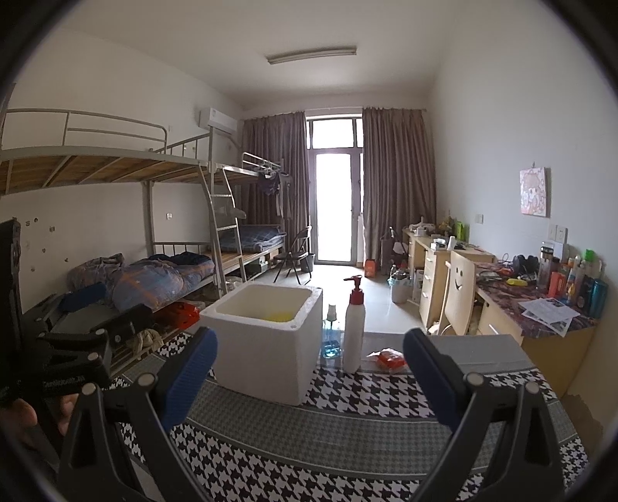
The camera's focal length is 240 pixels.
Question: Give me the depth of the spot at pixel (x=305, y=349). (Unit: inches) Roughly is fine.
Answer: 14 inches

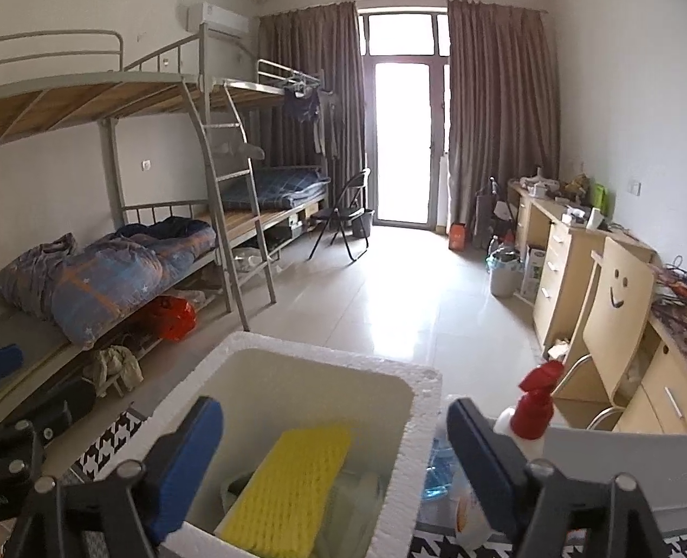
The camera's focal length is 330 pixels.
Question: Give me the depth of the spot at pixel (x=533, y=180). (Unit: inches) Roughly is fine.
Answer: 92 inches

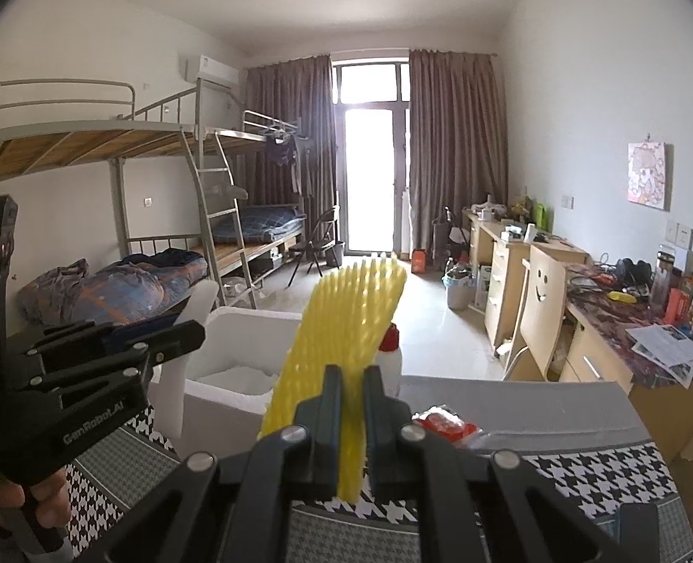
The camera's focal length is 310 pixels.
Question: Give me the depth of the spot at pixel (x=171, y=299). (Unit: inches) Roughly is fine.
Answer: 60 inches

